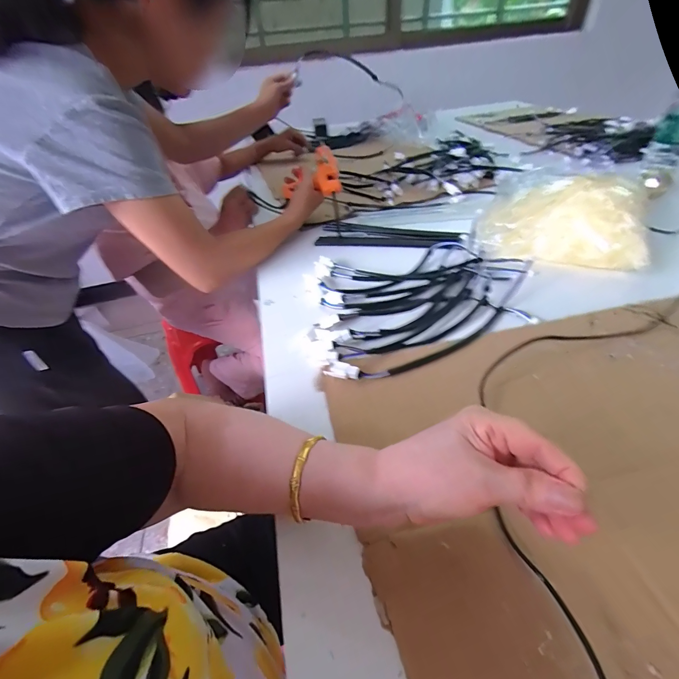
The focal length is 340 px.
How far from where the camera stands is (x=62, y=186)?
41.7 centimetres

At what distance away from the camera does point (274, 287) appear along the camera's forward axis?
54.7 cm

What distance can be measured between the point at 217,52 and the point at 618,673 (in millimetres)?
867

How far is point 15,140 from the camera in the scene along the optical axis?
388mm

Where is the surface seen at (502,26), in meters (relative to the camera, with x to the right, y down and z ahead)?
(0.960, -1.841, 2.017)

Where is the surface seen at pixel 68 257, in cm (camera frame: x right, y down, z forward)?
(-45.5, -13.9, 57.6)

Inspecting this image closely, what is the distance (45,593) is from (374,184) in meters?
0.877

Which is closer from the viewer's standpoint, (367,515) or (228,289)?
(367,515)

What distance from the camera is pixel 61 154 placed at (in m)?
0.405

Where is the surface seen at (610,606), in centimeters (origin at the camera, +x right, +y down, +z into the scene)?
(17.8, 17.6, 22.6)

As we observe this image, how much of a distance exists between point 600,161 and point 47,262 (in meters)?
1.200

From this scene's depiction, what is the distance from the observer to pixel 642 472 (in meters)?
0.294

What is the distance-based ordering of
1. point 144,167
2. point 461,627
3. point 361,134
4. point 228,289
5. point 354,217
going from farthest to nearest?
point 361,134, point 228,289, point 354,217, point 144,167, point 461,627

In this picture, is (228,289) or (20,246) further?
(228,289)

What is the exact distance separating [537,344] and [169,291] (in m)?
0.827

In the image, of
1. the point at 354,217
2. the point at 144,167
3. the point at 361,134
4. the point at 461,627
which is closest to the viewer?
the point at 461,627

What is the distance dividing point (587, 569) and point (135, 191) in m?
0.604

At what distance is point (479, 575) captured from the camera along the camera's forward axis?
241 mm

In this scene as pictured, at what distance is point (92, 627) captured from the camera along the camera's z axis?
0.508 ft

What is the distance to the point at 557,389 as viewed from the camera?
1.177 feet

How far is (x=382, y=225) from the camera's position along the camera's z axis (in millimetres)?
695

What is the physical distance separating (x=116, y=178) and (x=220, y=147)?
1.670 feet
